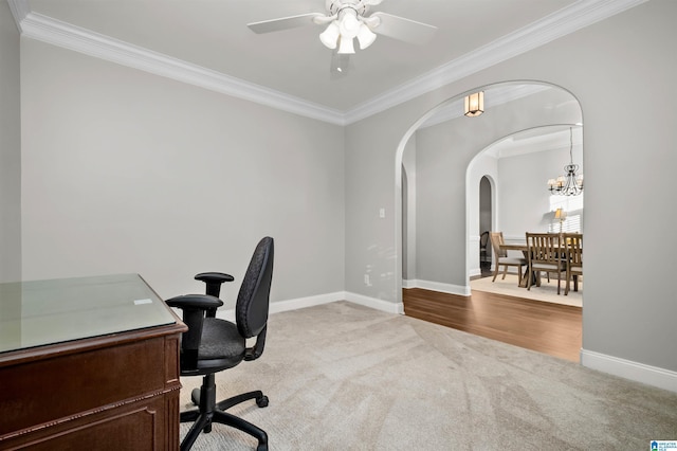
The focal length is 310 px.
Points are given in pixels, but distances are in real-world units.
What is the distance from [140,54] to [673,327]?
4.64 meters

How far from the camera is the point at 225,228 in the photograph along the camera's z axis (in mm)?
3463

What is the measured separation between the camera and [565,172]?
6949mm

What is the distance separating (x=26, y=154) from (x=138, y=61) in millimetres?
1214

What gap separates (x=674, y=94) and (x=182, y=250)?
405 centimetres

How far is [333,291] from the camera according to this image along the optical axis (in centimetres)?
441

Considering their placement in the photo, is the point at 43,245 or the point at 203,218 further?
the point at 203,218

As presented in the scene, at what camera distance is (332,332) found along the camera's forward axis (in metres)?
3.11

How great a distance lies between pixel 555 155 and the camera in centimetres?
714

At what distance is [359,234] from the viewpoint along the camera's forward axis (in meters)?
4.32

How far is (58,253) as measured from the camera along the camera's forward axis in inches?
101

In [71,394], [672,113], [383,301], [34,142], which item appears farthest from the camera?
[383,301]

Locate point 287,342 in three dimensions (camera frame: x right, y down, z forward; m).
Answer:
(-0.47, 1.06, 2.86)

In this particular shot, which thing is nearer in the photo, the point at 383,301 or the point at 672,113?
the point at 672,113

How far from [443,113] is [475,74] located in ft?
6.50

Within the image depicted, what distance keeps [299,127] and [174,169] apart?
1660mm

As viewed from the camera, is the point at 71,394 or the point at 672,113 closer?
the point at 71,394

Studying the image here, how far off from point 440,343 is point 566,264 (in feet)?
10.9

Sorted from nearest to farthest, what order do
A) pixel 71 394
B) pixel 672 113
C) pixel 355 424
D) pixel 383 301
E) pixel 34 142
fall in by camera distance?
pixel 71 394 → pixel 355 424 → pixel 672 113 → pixel 34 142 → pixel 383 301

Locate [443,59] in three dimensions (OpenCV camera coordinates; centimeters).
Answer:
(103, -162, 308)

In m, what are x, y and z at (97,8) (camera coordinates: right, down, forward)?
(-1.80, -1.62, 2.35)

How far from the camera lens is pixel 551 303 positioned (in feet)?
14.0

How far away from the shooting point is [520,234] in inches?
298
